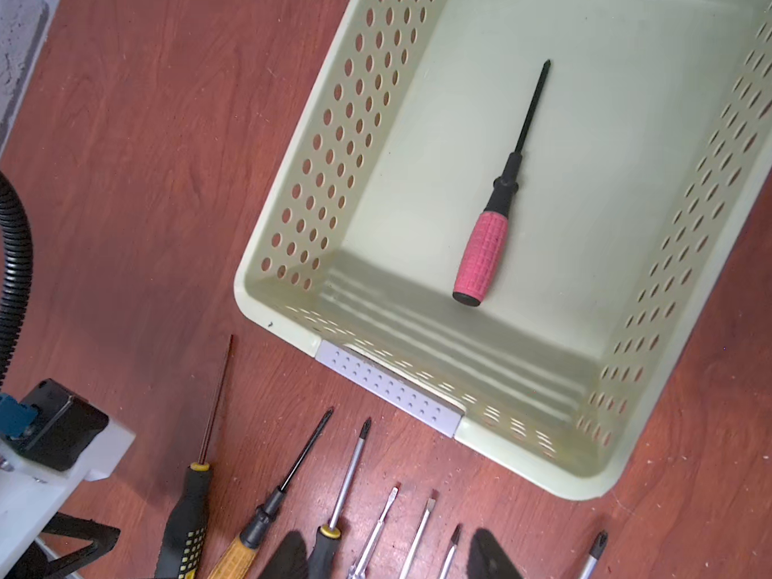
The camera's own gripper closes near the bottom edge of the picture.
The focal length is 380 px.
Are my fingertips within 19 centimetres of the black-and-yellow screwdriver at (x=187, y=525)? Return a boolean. False
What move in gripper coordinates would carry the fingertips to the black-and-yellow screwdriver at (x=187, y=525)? 15.0 centimetres to the left, 16.0 centimetres down, 13.5 centimetres forward
